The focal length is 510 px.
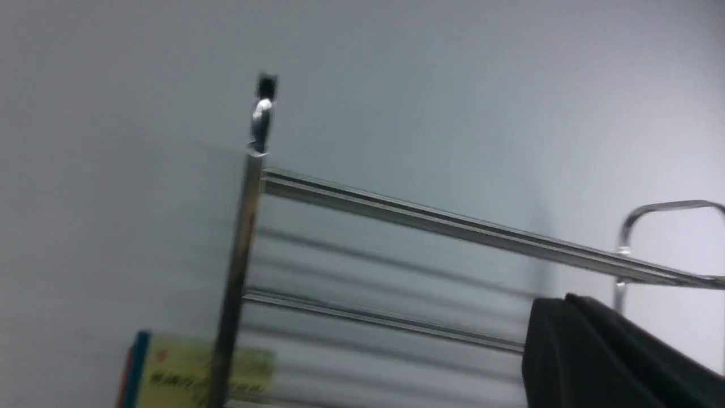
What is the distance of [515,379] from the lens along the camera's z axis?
0.781 meters

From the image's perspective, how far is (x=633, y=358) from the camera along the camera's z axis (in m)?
0.092

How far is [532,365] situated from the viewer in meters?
0.112

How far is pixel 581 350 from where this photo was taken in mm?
95

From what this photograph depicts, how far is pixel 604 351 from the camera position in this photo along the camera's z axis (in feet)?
0.307

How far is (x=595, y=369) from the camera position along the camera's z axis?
0.295 ft
